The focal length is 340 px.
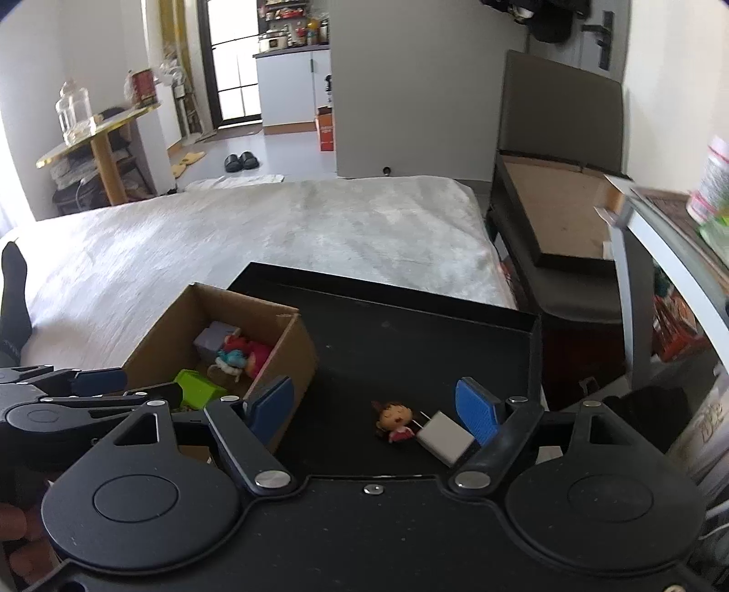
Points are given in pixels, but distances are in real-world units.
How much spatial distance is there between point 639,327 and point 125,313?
0.78 meters

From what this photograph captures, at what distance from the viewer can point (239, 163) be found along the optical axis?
1936mm

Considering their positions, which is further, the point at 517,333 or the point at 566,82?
the point at 566,82

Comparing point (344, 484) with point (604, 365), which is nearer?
point (344, 484)

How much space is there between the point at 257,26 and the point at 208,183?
5.757 feet

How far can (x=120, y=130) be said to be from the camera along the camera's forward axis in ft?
3.89

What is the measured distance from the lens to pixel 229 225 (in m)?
0.64

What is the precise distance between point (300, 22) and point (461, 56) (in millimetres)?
1810

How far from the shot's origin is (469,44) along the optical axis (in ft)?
3.78

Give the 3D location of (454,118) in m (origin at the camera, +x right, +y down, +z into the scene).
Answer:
(0.387, -0.872, 1.421)

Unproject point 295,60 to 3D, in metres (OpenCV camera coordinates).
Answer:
(-0.595, -1.849, 2.081)

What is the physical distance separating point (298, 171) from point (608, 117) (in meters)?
1.70

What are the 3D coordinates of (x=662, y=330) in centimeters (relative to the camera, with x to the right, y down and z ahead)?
(43.9, 4.6, 37.4)

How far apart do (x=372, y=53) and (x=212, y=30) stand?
222.2 cm

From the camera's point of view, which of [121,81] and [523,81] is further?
[121,81]

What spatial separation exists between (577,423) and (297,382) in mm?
272

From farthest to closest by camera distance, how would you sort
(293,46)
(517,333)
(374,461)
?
1. (293,46)
2. (517,333)
3. (374,461)

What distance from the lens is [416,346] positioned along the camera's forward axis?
39.6 cm

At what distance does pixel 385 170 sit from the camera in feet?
5.39

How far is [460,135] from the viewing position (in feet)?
4.86

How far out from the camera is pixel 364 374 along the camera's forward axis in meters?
0.37

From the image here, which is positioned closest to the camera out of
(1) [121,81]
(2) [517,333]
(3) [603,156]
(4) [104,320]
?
(2) [517,333]

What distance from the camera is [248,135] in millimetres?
2568
